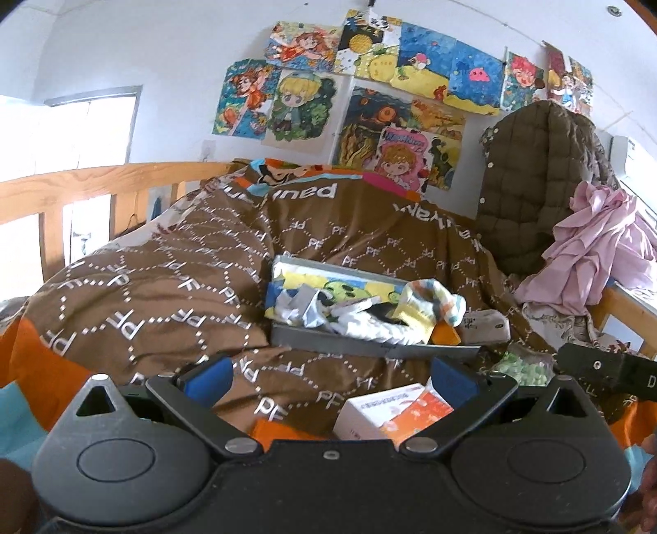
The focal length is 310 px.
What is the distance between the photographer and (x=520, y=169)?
853 mm

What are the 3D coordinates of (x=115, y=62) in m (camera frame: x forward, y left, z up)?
(1.024, 1.196, 1.216)

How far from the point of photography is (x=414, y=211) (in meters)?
0.875

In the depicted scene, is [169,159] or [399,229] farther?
[169,159]

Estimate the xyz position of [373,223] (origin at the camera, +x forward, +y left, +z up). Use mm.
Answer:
(794, -108, 159)

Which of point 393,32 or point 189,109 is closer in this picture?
point 393,32

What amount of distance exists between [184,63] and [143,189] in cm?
104.3

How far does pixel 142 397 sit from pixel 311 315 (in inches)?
12.87

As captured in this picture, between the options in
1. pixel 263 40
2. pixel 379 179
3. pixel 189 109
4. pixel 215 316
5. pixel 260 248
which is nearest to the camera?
pixel 215 316

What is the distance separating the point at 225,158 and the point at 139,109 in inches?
23.65

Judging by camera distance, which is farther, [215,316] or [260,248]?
[260,248]

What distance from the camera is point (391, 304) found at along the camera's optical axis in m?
0.503

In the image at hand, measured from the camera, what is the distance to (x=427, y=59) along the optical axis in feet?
3.451

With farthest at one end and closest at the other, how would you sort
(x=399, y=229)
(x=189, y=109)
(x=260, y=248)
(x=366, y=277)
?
(x=189, y=109) > (x=399, y=229) > (x=366, y=277) > (x=260, y=248)

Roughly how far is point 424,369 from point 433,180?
1034mm

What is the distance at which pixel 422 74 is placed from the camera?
1.079m

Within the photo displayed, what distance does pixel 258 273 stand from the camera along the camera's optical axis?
532 mm

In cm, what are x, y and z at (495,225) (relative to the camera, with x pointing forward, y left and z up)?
(93.8, -55.9, 20.0)

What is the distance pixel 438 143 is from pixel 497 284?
0.736m

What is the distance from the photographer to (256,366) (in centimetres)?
33.6

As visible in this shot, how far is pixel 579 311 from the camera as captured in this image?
1.790 feet

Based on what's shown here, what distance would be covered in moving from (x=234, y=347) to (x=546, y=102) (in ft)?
4.017

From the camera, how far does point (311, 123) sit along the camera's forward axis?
118.1 centimetres
